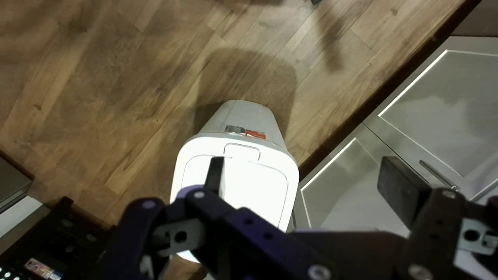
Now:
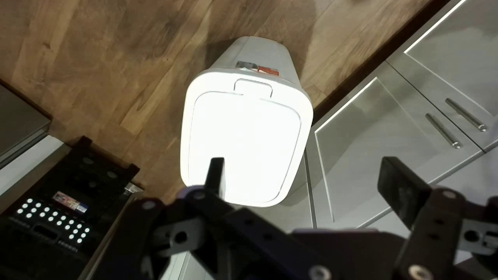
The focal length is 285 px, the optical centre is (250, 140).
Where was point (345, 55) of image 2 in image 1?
[325, 117]
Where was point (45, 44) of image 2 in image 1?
[36, 106]
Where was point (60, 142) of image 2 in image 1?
[39, 203]
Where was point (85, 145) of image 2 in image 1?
[65, 206]
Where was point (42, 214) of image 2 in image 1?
out of view
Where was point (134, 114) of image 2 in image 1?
[120, 173]
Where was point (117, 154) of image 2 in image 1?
[98, 215]
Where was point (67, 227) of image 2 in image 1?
out of view
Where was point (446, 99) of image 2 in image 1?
[420, 161]
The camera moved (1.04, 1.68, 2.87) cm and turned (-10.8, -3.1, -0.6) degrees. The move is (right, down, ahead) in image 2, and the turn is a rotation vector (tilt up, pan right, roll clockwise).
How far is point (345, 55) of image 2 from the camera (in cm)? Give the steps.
Match in image 1: (325, 117)
Lens distortion: small
Without the rotation = (325, 117) rotated by (10.8, 3.1, 0.6) degrees = (345, 61)
Disparity in y = 61 - 55 = 6 px, too small to triangulate
Depth by eye ~ 115.9 cm
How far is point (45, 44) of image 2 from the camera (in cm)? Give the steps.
Match in image 1: (36, 106)
Lens distortion: small
Without the rotation = (36, 106) rotated by (10.8, 3.1, 0.6) degrees = (52, 50)
Disparity in x = 52 - 45 = 7 px, too small to triangulate
Depth by eye ~ 125.3 cm
